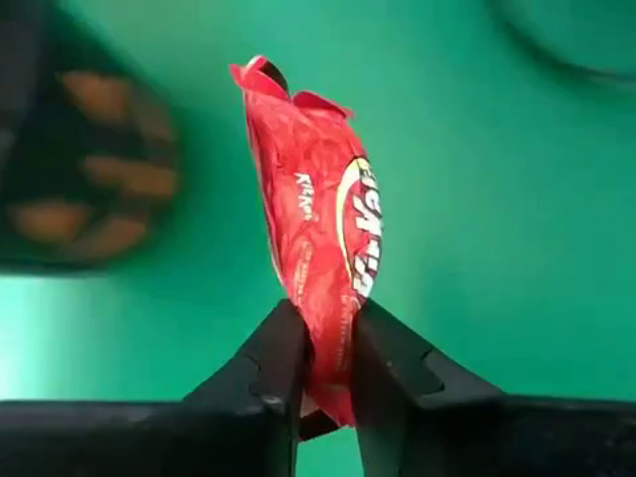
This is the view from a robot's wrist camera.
The point at x=583, y=345 has a depth from the camera of 19 cm.
The red candy located at x=323, y=232 has a depth from the camera of 9 cm.
The point at x=408, y=178 has a depth from the camera of 23 cm.
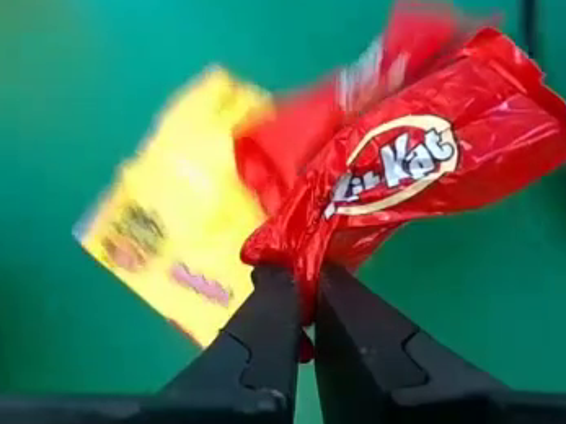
The point at x=48, y=4 has a depth from the camera of 24 cm.
The red candy located at x=411, y=170 has a depth from the camera of 10 cm.
The point at x=227, y=279 has a depth from the camera of 16 cm.
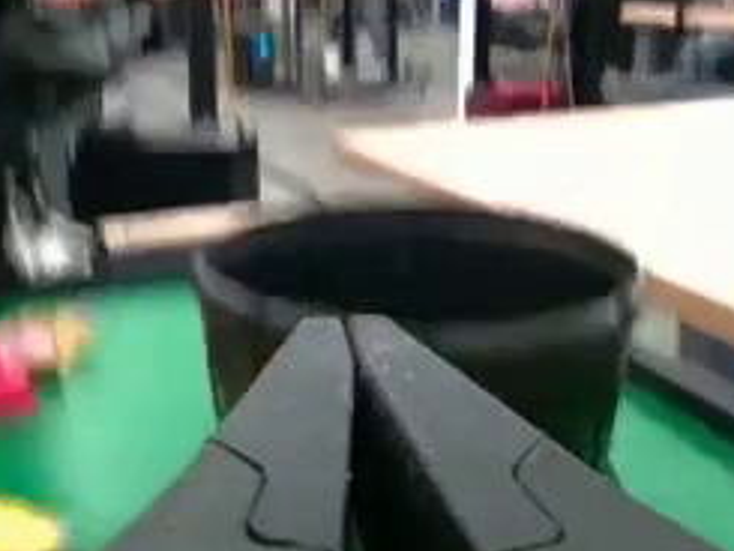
The black bowl located at x=423, y=288 has a depth from the camera of 48 cm.
The point at x=660, y=435 has a depth from the camera of 54 cm.
The point at x=28, y=70 has a depth from the camera of 53 cm.
